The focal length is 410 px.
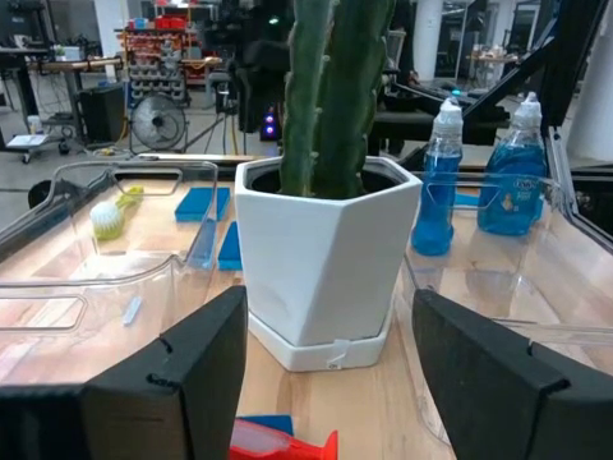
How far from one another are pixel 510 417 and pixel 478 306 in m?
0.375

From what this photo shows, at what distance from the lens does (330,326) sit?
313mm

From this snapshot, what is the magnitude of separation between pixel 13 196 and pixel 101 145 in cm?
103.2

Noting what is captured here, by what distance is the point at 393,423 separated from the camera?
11.13 inches

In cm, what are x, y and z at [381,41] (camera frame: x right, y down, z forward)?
(4.5, -11.4, 25.1)

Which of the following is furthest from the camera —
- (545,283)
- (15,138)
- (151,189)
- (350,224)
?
(15,138)

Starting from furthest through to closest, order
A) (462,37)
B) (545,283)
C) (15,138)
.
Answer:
(462,37)
(15,138)
(545,283)

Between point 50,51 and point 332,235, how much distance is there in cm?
349.3

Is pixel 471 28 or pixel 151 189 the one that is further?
pixel 471 28

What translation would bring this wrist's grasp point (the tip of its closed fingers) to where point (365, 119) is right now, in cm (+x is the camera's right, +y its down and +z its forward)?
(3.1, -9.1, 15.9)

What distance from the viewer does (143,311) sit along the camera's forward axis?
33.9 cm

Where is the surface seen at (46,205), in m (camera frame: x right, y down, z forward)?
(-0.335, -0.032, 0.521)

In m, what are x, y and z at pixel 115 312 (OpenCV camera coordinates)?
(-0.157, 0.067, 0.333)

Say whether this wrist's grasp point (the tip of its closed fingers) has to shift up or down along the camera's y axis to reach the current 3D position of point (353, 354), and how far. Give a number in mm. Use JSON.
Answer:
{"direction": "down", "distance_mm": 78}

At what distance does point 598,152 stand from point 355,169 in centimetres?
402.4

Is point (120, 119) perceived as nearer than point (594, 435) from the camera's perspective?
No

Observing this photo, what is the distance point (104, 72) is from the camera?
3578mm

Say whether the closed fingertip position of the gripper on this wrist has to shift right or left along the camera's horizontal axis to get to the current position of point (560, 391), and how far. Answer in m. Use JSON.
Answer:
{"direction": "right", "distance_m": 0.029}

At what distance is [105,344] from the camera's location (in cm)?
32.1

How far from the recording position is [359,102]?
0.862 ft

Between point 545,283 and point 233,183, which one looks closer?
point 545,283

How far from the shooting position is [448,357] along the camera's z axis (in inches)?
3.42

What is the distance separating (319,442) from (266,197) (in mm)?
164

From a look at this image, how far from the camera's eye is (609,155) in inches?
133.41

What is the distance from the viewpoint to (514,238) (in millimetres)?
554

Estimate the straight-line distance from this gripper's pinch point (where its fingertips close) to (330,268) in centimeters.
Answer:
17.4

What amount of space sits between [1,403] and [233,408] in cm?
6.1
